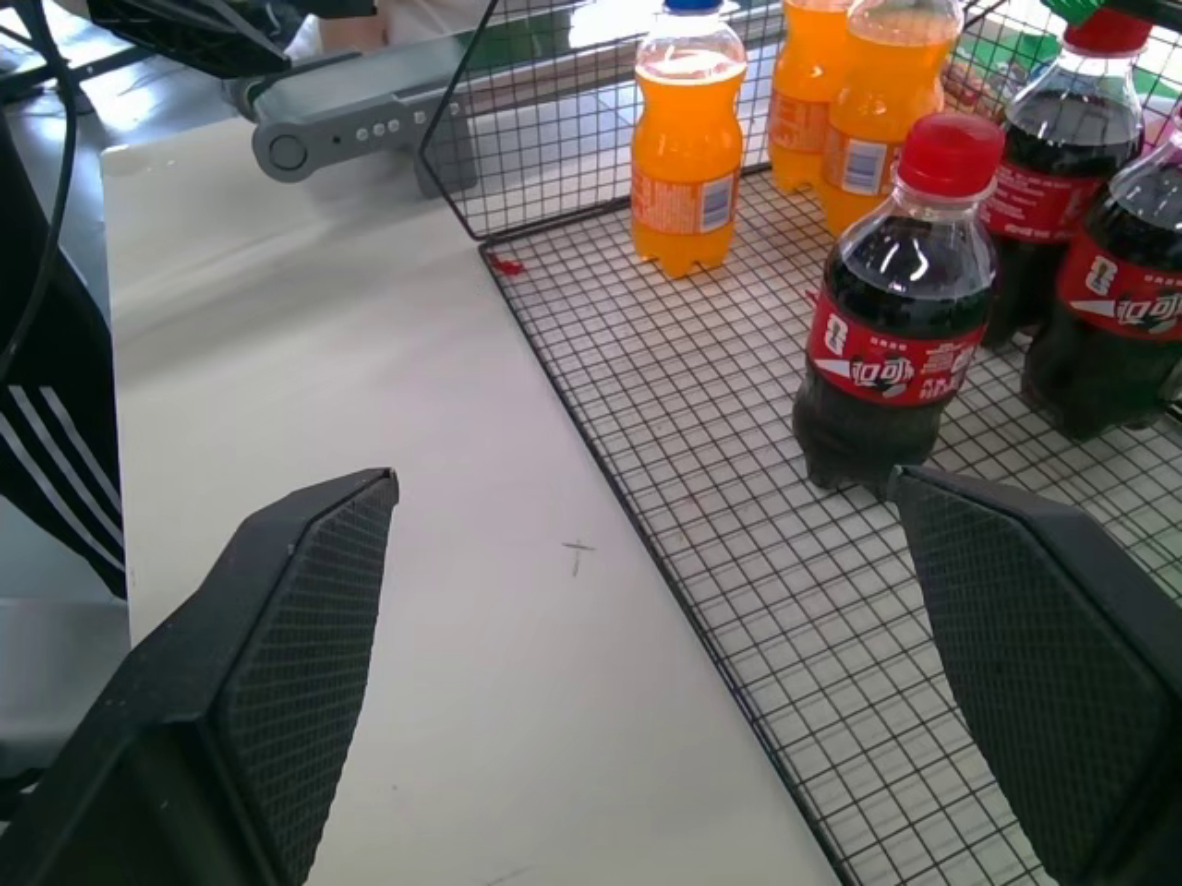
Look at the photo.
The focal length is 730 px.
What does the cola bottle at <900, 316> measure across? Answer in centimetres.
Roughly 5.9 cm

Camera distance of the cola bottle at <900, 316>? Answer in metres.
Roughly 0.253 m

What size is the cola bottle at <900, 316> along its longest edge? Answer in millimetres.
Roughly 148 mm

